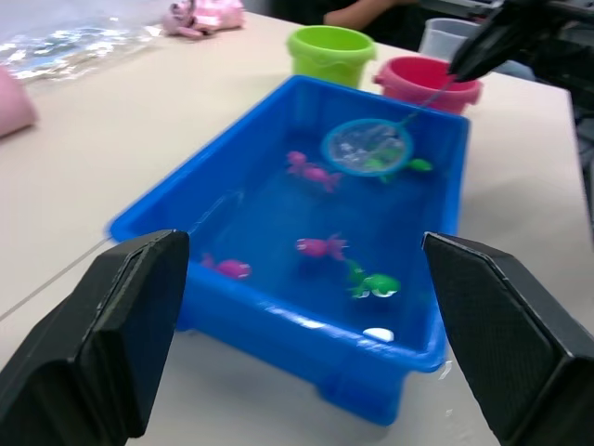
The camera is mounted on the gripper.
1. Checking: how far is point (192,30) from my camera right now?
70.5 centimetres.
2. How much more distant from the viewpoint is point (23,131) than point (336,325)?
26.7 centimetres.
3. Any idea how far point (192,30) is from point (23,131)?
39.4 centimetres.
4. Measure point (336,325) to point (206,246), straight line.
14.5 centimetres.
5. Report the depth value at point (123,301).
6.2 centimetres.
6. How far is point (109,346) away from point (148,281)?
1.4 centimetres.
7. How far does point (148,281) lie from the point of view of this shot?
6.9 centimetres.
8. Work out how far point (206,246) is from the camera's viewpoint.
28.6 centimetres.
